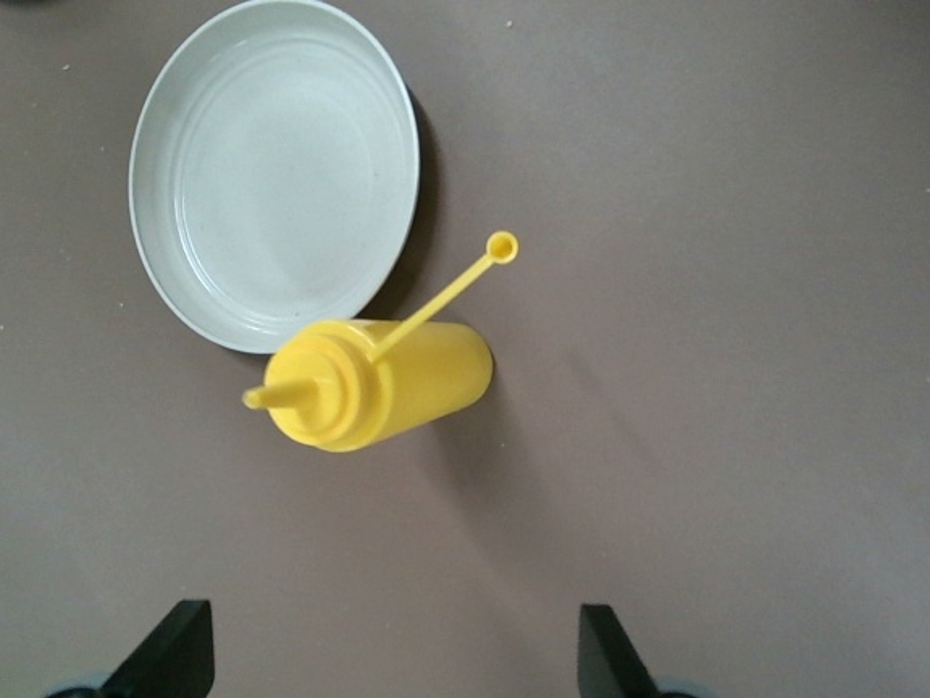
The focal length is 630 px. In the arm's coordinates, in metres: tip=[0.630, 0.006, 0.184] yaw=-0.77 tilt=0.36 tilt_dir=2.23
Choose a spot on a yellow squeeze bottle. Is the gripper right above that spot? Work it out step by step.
Yellow squeeze bottle: at (427, 375)
Going straight down, the gripper lands at: (539, 477)
Error right in the image ≈ -0.027 m
Error up in the image ≈ 0.060 m
Image right, in the arm's axes = (cos(yaw), sin(yaw)) = (cos(-0.77), sin(-0.77)) = (0.718, -0.696)
Image up, in the arm's axes = (-sin(yaw), cos(yaw)) = (0.696, 0.718)
Move = error right × image right + error up × image up = -0.027 × (0.718, -0.696) + 0.060 × (0.696, 0.718) = (0.022, 0.062) m
Goal = tip + move = (0.630, 0.006) + (0.022, 0.062) = (0.652, 0.068) m
Length of the move = √(0.022² + 0.062²) = 0.066 m
Lined up (within 0.02 m)? 0.066 ≥ 0.02, so no
